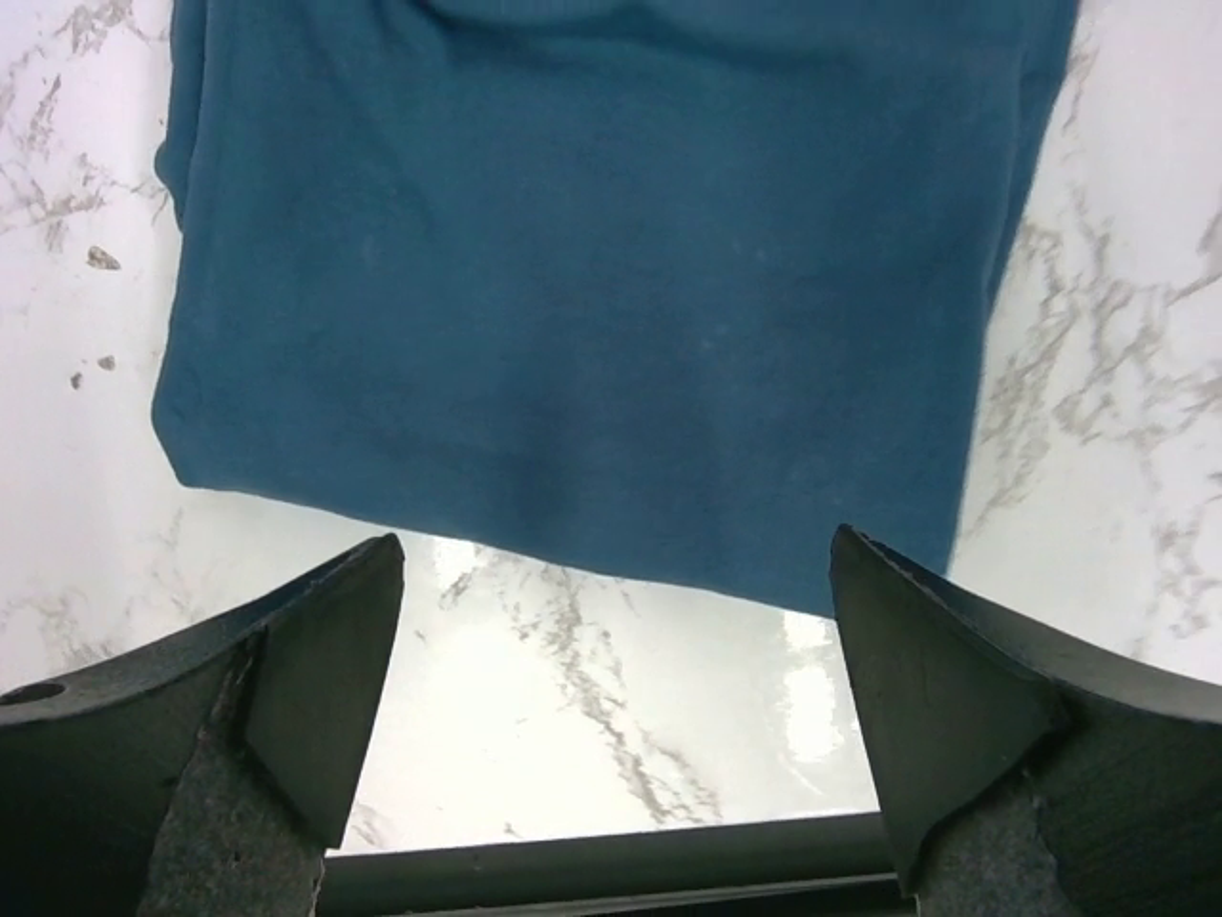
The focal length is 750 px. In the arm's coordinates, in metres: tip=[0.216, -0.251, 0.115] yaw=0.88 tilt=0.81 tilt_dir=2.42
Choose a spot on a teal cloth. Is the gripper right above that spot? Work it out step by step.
Teal cloth: at (592, 285)
Going straight down, the gripper lands at: (610, 505)
Error right in the image ≈ -0.004 m
Error up in the image ≈ 0.065 m
Image right, in the arm's axes = (cos(yaw), sin(yaw)) = (cos(0.88), sin(0.88)) = (0.637, 0.771)
Image up, in the arm's axes = (-sin(yaw), cos(yaw)) = (-0.771, 0.637)
Move = error right · image right + error up · image up = -0.004 · (0.637, 0.771) + 0.065 · (-0.771, 0.637) = (-0.053, 0.038) m
Goal = tip + move = (0.216, -0.251) + (-0.053, 0.038) = (0.163, -0.213) m
Length of the move = √((-0.053)² + 0.038²) = 0.065 m
Lined up (within 0.02 m)? 0.065 ≥ 0.02, so no
